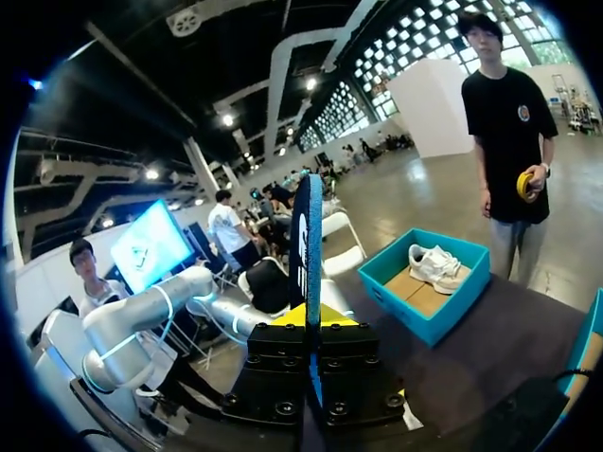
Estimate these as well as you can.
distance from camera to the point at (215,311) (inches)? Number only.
22

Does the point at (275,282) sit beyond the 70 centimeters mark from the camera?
yes

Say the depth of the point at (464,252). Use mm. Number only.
474

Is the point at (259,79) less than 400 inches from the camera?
yes

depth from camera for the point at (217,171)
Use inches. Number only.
288

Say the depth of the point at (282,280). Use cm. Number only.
163

